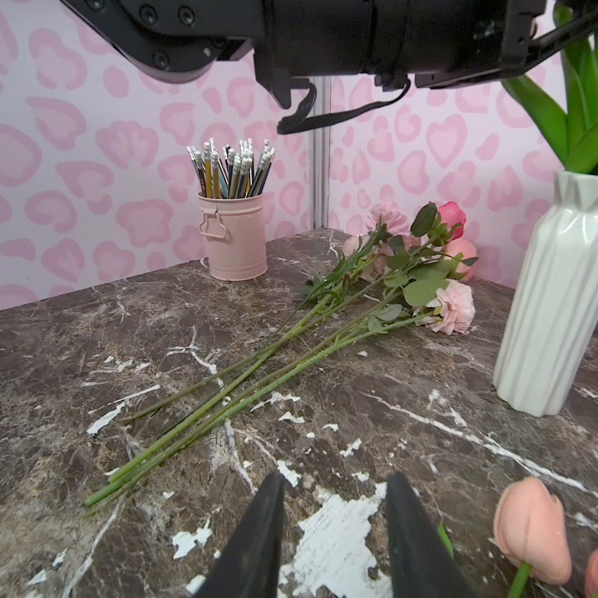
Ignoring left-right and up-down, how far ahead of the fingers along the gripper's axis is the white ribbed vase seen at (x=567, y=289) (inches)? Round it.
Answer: Around 6 in
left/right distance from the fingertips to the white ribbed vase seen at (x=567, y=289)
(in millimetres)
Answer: 165 mm to the right
